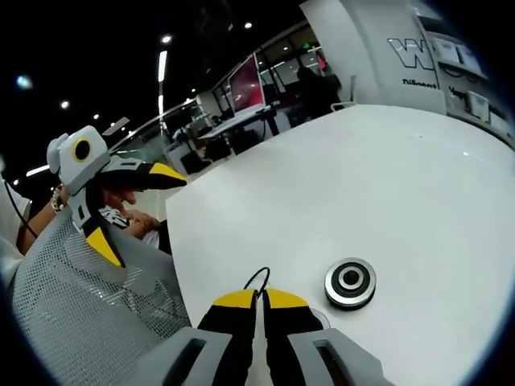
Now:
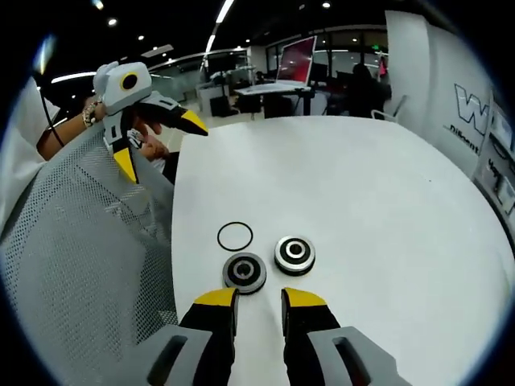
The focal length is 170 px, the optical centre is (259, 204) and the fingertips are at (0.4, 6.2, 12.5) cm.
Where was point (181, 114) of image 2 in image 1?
[148, 170]
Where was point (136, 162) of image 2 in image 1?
[116, 242]
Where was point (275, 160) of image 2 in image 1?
[269, 187]
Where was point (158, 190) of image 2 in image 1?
[155, 267]
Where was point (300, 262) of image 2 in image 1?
[361, 292]
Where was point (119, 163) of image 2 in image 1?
[95, 248]
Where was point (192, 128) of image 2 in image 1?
[166, 181]
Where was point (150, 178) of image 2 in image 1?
[141, 256]
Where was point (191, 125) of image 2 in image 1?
[164, 178]
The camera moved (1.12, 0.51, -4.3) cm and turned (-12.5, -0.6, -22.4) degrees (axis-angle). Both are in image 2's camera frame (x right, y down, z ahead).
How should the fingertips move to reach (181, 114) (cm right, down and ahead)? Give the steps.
In image 1: (148, 170)
Lens distortion: too large to triangulate
Depth ~ 19.1 cm
Right of the camera ~ -10.7 cm
Down from the camera ~ -12.3 cm
Offset = (right, down, depth) - fingertips = (-10.7, -12.3, 19.1) - (0.4, 6.2, 12.5) = (-11.1, -18.5, 6.6) cm
Between the fingers? no
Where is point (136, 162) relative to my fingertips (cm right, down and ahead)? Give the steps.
In image 1: (116, 242)
Lens distortion: too large to triangulate
Depth ~ 22.1 cm
Right of the camera ~ -20.4 cm
Down from the camera ~ -7.1 cm
Offset = (right, down, depth) - fingertips = (-20.4, -7.1, 22.1) - (0.4, 6.2, 12.5) = (-20.8, -13.3, 9.6) cm
Between the fingers? no
